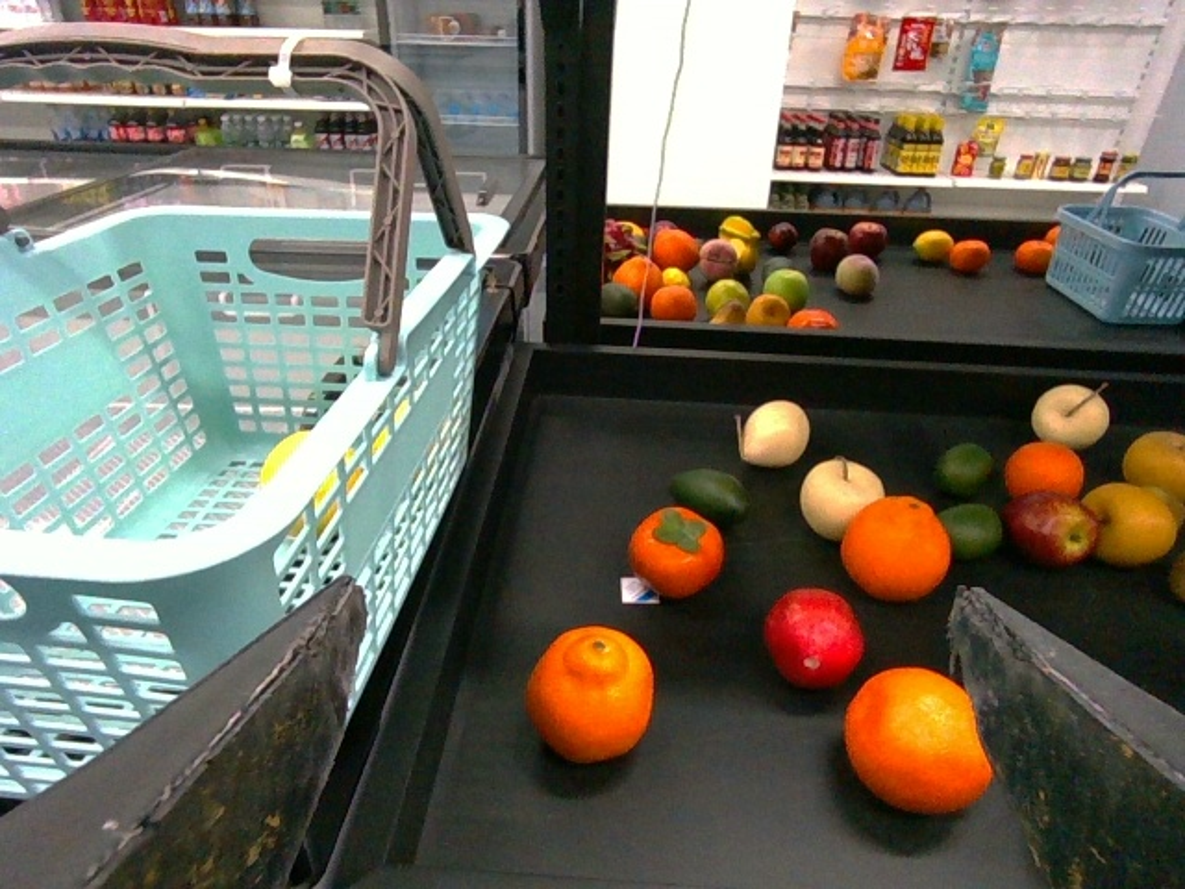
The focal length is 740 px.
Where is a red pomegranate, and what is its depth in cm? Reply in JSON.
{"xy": [813, 636], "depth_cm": 57.7}
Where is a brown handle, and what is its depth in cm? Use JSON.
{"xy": [387, 250], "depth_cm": 29.7}
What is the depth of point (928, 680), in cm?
52.2
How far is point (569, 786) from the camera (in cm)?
52.2
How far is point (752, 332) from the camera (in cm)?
109.6
